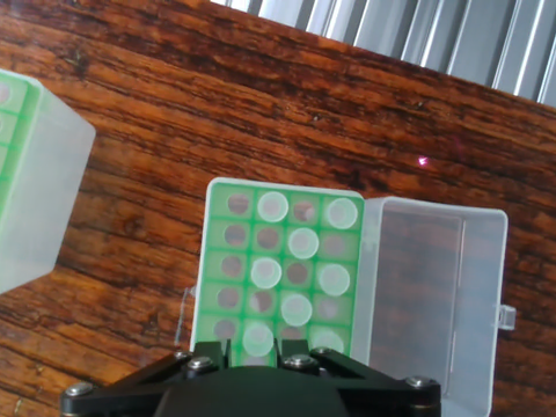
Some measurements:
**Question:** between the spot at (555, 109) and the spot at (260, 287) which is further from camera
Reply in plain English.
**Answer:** The spot at (555, 109) is further away.

